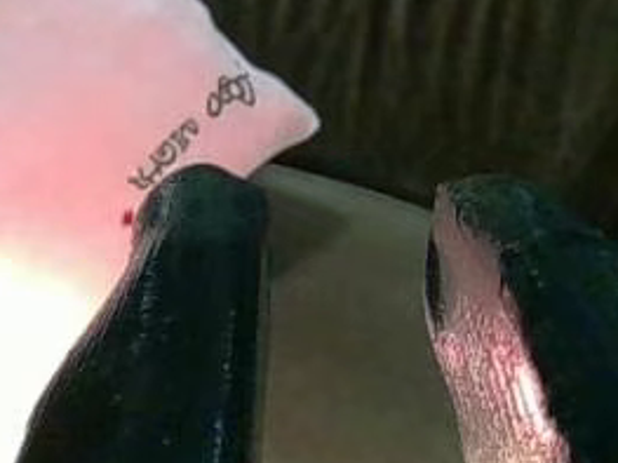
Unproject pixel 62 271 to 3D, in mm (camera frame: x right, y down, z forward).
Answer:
(-134, 21, 520)

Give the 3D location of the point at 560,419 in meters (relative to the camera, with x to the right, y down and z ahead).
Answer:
(0.017, 0.013, 0.067)

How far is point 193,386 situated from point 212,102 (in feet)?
1.73

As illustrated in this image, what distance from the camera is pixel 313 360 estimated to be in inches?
24.90

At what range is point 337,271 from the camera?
70.7 centimetres

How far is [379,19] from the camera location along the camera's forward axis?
2.419 ft

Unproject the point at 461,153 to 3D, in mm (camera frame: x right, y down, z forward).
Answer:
(121, -63, 770)

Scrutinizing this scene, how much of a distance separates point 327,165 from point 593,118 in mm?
215

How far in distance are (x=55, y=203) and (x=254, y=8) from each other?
287mm

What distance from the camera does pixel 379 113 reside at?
0.77 m

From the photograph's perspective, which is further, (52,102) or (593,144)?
(593,144)

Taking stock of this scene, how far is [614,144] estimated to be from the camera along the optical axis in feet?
2.33

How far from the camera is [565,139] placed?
0.73 metres

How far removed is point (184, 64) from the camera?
1.895 ft

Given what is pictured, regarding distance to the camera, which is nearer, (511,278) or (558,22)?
(511,278)

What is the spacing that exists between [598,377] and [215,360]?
0.03 m

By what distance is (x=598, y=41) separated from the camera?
700 millimetres

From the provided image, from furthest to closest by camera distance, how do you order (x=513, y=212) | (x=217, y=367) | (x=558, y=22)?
(x=558, y=22) > (x=513, y=212) > (x=217, y=367)

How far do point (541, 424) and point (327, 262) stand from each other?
0.64 metres

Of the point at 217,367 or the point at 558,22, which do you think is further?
the point at 558,22

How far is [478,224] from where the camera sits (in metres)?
0.09

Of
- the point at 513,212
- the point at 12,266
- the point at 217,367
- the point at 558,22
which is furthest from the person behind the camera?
the point at 558,22
